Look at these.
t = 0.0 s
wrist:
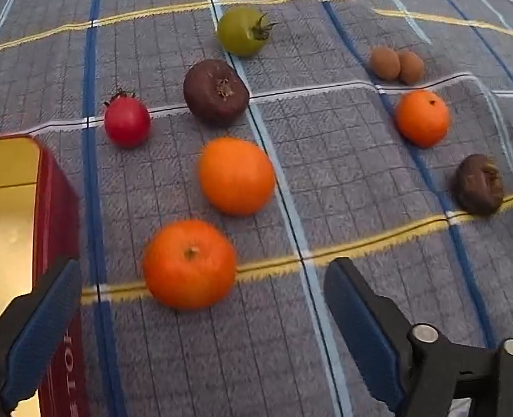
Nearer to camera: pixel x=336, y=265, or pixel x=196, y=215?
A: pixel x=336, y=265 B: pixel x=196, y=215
A
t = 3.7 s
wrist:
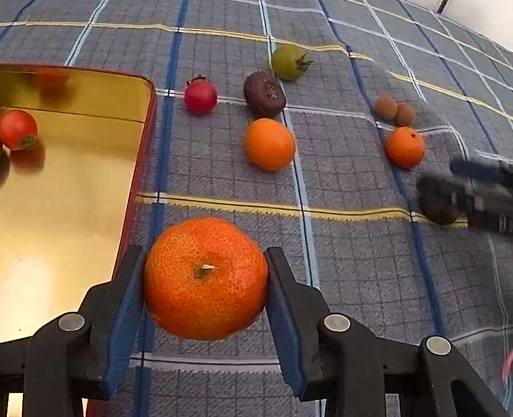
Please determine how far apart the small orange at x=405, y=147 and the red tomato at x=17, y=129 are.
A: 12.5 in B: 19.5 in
A
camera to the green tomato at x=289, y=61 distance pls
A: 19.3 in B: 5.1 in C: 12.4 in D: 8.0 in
C
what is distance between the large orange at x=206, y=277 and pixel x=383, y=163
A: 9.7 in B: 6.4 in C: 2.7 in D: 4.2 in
A
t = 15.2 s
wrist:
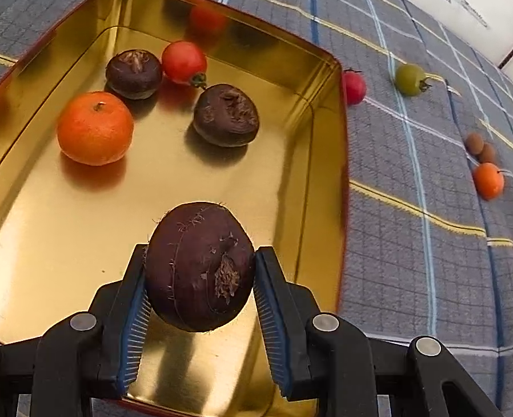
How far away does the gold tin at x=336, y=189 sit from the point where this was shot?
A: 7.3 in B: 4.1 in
A
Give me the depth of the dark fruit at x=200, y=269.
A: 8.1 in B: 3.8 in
B
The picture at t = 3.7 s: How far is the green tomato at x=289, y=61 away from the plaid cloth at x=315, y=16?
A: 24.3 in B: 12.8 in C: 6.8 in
C
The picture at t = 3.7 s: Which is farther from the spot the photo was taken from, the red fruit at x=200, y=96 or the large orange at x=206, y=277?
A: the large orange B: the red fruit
B
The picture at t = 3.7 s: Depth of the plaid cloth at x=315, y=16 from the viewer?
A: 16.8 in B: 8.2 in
A
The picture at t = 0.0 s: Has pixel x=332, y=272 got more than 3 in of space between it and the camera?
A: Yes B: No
A
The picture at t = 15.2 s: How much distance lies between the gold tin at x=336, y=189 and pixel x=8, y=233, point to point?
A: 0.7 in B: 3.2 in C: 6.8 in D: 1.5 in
C
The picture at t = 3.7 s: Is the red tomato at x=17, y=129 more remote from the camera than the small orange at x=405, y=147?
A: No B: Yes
A
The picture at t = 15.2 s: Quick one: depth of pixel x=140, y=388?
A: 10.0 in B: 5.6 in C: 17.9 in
B
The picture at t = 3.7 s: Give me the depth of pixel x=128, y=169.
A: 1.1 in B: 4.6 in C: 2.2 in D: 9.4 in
D
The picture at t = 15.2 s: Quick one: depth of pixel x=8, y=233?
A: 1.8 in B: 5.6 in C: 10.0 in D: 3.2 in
B
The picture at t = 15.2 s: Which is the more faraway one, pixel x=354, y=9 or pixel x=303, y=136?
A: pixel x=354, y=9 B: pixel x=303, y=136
A
